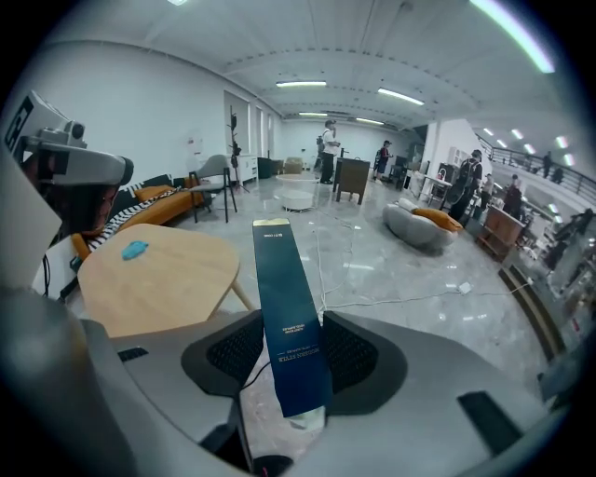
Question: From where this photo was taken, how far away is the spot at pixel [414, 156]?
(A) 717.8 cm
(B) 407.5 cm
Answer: (B)

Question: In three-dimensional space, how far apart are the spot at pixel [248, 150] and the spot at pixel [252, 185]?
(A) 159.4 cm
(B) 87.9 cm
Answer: (A)

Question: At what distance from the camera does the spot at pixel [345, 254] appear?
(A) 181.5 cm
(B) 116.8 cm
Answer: (B)

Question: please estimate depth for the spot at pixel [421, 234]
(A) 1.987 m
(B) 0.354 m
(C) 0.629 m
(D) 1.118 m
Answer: (D)

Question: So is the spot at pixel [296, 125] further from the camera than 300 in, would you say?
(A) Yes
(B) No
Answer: (B)

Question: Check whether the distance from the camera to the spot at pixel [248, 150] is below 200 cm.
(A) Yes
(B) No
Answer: (B)

